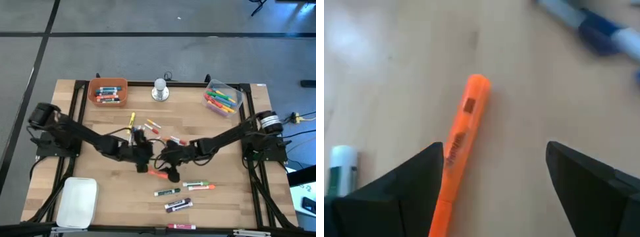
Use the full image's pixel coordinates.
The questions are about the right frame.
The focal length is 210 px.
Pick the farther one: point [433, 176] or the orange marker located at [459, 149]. The orange marker located at [459, 149]
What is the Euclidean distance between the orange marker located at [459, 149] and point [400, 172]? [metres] 0.076 m
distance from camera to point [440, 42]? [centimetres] 20.6 cm
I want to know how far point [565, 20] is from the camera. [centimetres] 18.5 cm
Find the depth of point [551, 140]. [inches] 5.9 in
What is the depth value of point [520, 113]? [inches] 6.4 in
